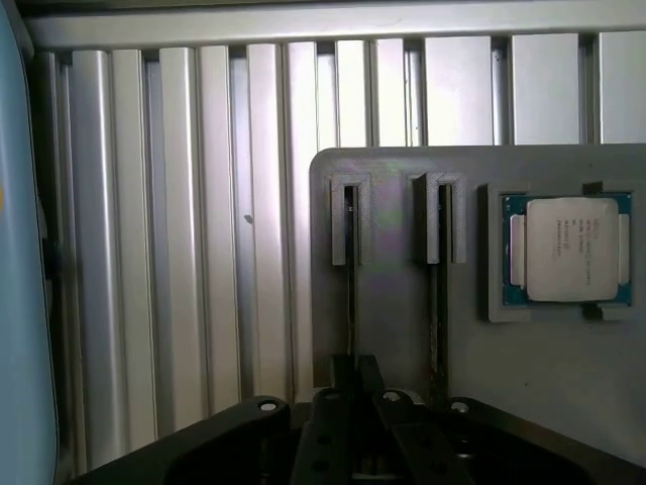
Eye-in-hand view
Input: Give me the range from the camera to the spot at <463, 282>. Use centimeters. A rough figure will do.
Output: 17 centimeters.
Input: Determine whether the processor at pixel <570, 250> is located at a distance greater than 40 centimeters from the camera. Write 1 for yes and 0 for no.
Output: 0
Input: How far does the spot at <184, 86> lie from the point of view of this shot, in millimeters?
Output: Roughly 180 millimeters from the viewpoint.
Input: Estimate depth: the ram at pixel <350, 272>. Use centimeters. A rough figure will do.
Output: Its depth is about 16 centimeters.
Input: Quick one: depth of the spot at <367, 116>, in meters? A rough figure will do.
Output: I'd estimate 0.18 meters.
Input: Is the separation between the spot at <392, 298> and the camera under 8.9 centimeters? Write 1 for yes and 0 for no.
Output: 0
